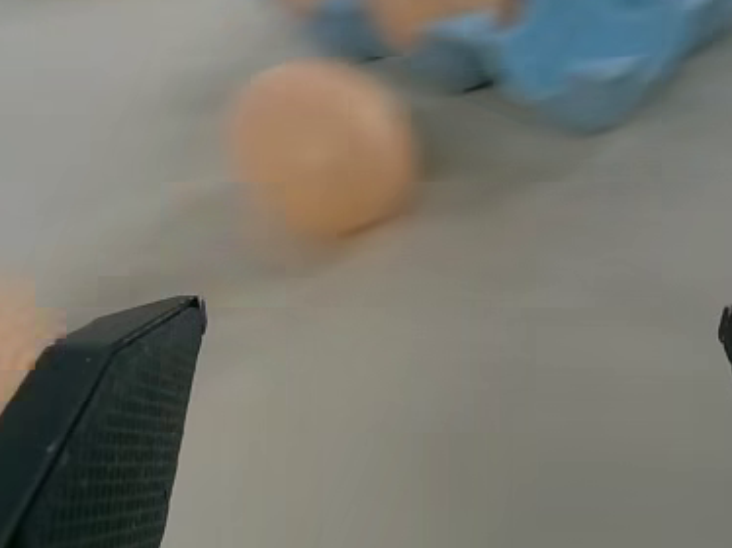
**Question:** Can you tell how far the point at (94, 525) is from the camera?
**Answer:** 6.8 cm

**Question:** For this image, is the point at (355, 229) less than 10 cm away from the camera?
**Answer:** no

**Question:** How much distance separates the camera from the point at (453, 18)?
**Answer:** 22.1 cm

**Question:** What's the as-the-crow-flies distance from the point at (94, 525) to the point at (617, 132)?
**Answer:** 20.1 cm

